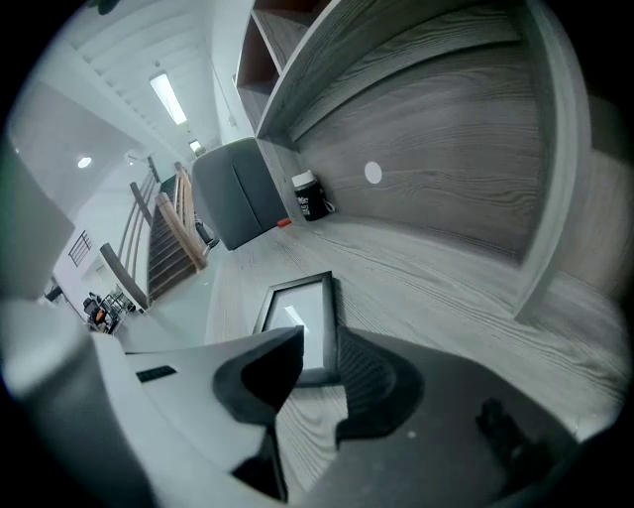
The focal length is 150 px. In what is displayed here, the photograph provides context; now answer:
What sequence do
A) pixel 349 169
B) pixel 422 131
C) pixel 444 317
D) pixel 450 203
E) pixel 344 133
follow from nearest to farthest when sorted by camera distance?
pixel 444 317 < pixel 422 131 < pixel 450 203 < pixel 344 133 < pixel 349 169

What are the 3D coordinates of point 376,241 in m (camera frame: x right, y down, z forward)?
(0.112, -0.024, 0.276)

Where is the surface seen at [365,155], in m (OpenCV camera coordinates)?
(0.101, -0.215, 0.283)

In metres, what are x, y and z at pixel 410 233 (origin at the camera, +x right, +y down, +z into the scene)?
(0.176, -0.039, 0.258)

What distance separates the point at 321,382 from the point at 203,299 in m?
1.643

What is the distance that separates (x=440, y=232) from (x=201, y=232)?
3.844 metres

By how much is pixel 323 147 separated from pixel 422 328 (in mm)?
458

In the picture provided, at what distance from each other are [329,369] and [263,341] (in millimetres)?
77

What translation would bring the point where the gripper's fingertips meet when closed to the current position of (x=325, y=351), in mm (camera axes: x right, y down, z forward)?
(14, 42, 23)

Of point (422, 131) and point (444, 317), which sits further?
point (422, 131)

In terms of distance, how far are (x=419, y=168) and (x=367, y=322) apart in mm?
257

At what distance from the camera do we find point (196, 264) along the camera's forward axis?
196.1 centimetres

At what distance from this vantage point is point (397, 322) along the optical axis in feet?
0.455

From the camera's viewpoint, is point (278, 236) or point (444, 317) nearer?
point (444, 317)

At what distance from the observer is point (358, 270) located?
22.8cm

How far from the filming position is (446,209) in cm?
20.2

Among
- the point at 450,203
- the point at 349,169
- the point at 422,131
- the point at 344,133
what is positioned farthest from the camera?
the point at 349,169

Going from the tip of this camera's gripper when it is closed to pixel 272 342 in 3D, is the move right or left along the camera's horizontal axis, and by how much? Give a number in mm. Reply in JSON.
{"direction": "left", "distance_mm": 19}

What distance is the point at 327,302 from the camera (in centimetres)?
18.3

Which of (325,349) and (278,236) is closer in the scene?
(325,349)

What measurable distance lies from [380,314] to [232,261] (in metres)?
0.464

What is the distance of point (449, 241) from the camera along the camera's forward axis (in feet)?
0.657

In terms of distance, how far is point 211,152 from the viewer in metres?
0.418

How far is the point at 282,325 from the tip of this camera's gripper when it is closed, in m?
0.086

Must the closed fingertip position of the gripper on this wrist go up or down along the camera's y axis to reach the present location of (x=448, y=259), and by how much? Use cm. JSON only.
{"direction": "up", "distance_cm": 4.5}

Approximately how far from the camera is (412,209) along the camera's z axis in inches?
10.30

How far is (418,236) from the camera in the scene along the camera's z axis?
24.2cm
